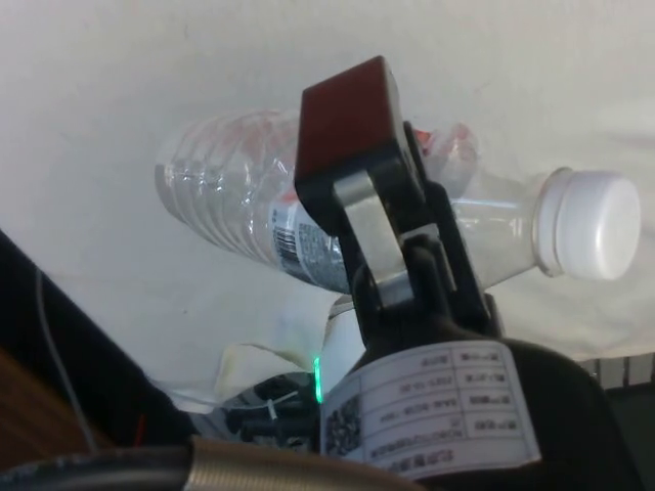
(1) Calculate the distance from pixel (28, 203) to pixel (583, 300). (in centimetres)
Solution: 66.0 cm
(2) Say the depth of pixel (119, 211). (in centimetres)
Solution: 67.2 cm
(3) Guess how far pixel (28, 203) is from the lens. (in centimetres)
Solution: 66.2 cm
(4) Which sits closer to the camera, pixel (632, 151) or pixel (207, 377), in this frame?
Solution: Pixel (632, 151)
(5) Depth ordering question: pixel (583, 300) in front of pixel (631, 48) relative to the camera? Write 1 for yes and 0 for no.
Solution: 0
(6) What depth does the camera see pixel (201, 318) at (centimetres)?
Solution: 81.1 cm
